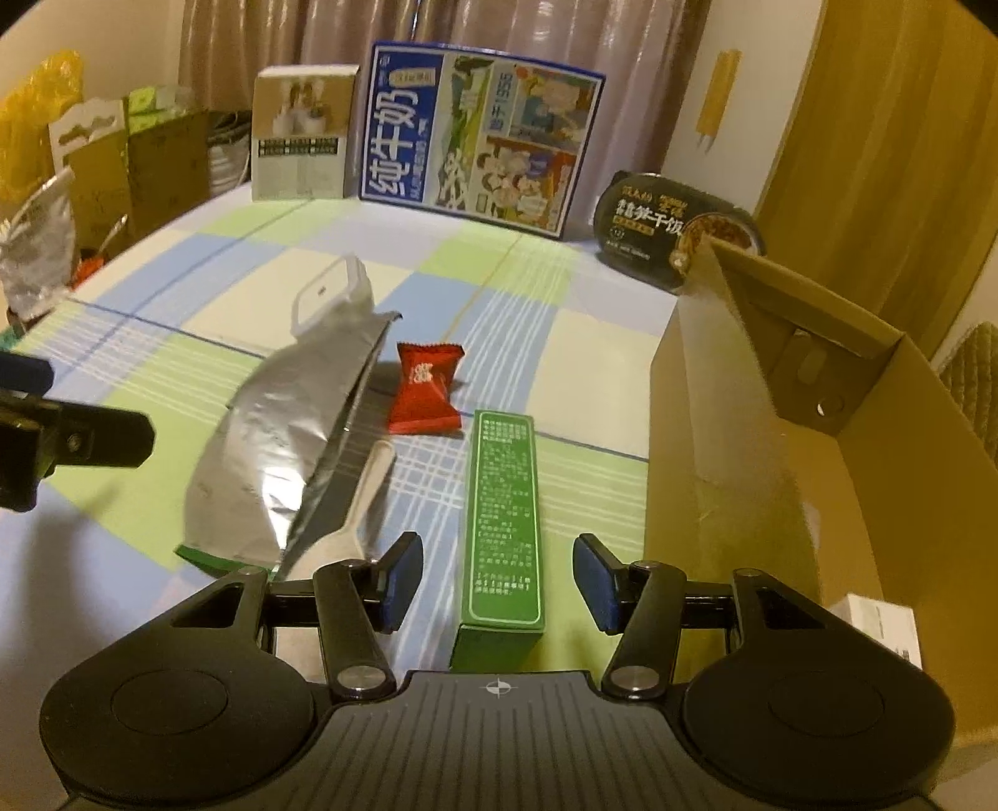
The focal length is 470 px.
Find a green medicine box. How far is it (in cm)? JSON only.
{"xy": [500, 626], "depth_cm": 15.2}
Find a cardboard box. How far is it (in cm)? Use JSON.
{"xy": [812, 454], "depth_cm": 34.5}
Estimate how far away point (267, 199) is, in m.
0.523
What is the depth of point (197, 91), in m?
1.172
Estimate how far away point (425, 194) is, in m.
0.539
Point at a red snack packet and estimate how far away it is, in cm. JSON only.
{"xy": [421, 409], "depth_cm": 28.6}
